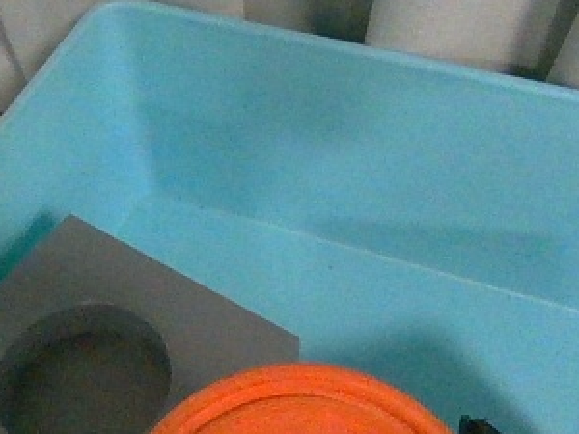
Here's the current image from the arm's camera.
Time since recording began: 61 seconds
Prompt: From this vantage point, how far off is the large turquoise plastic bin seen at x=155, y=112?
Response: 31.7 cm.

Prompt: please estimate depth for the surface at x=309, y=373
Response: 9.1 cm.

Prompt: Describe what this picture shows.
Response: A turquoise plastic bin holds a dark grey block with a round hole, with a round orange object partly visible at the bottom edge of the view.

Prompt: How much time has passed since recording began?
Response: 61 seconds have passed since recording began.

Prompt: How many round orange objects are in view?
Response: Just one

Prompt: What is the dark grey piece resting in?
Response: A turquoise plastic bin

